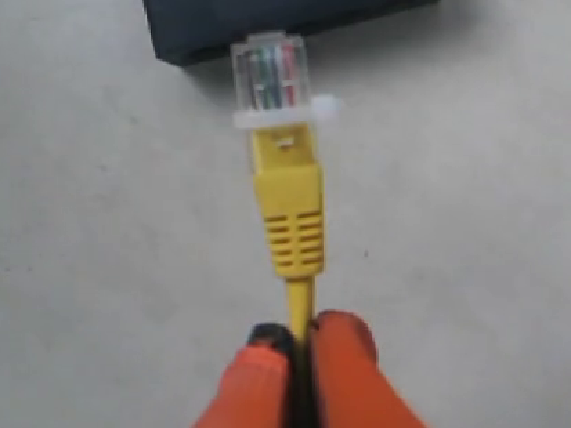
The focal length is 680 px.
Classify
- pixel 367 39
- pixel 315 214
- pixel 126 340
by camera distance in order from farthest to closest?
pixel 126 340 > pixel 367 39 > pixel 315 214

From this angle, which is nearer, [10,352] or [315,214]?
[315,214]

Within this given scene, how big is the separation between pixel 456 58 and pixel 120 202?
0.11m

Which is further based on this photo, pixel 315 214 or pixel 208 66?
pixel 208 66

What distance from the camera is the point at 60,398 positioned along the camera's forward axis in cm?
23.0

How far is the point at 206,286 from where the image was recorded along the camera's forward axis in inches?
8.66

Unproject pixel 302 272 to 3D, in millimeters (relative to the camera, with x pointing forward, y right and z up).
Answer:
(112, 3, -10)

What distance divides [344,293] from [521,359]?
5.7cm

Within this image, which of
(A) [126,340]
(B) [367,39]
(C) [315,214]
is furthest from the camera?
(A) [126,340]

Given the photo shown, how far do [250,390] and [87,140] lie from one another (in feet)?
0.49

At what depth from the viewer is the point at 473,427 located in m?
0.21

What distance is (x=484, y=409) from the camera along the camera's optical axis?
211mm

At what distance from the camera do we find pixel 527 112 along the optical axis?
20.1cm

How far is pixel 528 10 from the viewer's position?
19.7 cm

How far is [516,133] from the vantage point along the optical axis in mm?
202

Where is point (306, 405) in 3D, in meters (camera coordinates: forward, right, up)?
(0.109, 0.003, -0.030)

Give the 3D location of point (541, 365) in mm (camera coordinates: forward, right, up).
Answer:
(208, 77, -46)

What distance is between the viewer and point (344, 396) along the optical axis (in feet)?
0.29

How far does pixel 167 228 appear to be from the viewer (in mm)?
220

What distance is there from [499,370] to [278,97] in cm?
13.9

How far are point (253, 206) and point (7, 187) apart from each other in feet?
0.27

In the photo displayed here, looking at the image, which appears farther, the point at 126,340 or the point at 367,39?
the point at 126,340

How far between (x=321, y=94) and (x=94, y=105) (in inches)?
2.87
